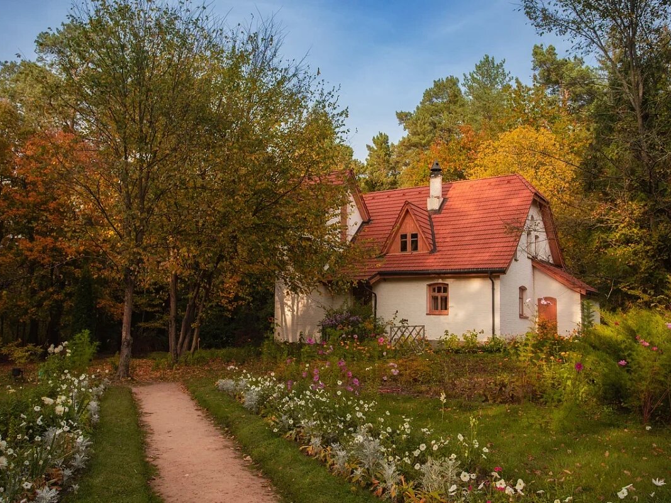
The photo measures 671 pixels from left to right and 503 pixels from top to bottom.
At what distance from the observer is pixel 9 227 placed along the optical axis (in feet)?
82.9

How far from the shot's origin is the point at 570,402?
316 inches

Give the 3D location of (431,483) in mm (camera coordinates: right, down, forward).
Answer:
(887, 2142, 5360)

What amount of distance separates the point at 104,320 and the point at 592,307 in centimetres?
2244

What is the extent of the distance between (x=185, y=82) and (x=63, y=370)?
851 centimetres

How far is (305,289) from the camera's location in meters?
22.0

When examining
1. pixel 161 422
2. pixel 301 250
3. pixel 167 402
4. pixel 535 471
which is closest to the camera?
pixel 535 471

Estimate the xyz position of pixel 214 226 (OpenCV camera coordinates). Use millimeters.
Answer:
(-3566, -733, 17201)

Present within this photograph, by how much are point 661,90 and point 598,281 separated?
724cm

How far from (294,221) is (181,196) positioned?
3535 mm

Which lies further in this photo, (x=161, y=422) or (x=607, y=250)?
(x=607, y=250)

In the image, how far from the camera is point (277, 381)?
11629 mm

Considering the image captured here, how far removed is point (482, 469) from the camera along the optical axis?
631 centimetres

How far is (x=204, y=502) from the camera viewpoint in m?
5.96

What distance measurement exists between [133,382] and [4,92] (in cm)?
2123

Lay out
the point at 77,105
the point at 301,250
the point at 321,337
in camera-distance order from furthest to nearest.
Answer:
the point at 321,337 > the point at 301,250 > the point at 77,105

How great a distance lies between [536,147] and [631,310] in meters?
24.2

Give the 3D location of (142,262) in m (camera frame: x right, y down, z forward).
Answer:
(-5.70, 0.33, 17.21)

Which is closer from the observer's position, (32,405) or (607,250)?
(32,405)

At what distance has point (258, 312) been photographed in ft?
97.1

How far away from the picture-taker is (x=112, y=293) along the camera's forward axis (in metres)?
27.9

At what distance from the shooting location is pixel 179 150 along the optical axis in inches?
655

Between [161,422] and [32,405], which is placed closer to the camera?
[32,405]
